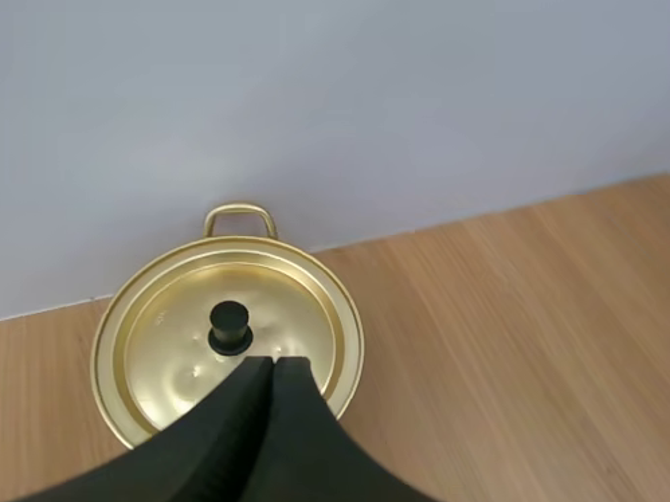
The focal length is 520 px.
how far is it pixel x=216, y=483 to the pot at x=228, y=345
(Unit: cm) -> around 26.0 cm
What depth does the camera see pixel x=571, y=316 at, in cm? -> around 46.0 cm
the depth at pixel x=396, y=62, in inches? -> around 13.6 in
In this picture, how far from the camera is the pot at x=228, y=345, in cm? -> around 32.4 cm
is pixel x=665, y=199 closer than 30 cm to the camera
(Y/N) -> N
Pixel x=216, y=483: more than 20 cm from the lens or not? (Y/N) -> N
